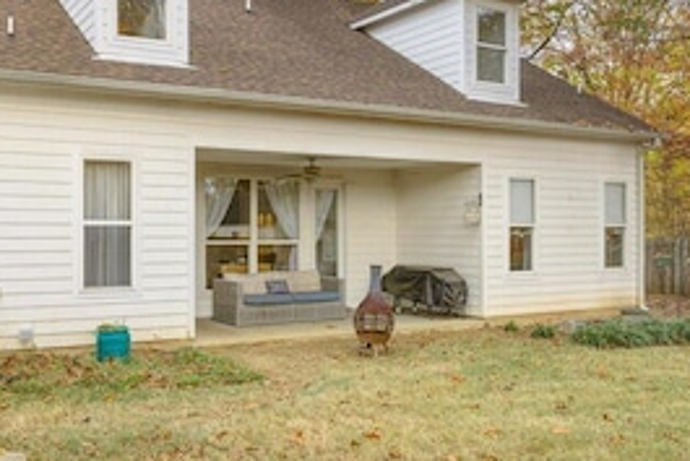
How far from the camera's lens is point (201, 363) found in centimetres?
744

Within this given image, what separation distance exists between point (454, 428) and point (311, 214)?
648 cm

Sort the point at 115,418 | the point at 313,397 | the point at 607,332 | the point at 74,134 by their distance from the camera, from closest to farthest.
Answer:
the point at 115,418 → the point at 313,397 → the point at 74,134 → the point at 607,332

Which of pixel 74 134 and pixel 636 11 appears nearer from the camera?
pixel 74 134

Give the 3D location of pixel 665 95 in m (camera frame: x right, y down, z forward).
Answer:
(7.44, -3.30, 19.40)

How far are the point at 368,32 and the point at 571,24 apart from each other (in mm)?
7517

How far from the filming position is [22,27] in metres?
8.11

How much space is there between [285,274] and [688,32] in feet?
22.0

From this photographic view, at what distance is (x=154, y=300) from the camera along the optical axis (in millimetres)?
8335

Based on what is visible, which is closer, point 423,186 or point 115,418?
point 115,418

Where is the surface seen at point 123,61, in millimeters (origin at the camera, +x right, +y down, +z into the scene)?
(-2806, -2125, 8470)

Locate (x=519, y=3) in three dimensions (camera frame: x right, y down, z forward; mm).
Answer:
(2672, -3716, 12506)

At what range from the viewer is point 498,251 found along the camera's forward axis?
38.9 ft

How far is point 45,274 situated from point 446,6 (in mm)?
7929

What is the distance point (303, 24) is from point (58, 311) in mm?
7071

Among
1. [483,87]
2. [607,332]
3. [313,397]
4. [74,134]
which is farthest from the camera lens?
[483,87]

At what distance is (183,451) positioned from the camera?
478cm

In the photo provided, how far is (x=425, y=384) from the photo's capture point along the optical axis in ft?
23.7

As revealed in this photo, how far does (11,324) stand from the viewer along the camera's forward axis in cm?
723

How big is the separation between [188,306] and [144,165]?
5.99 ft

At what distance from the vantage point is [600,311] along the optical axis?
13.2 metres

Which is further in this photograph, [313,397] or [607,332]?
[607,332]

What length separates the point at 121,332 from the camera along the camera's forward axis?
24.6 feet
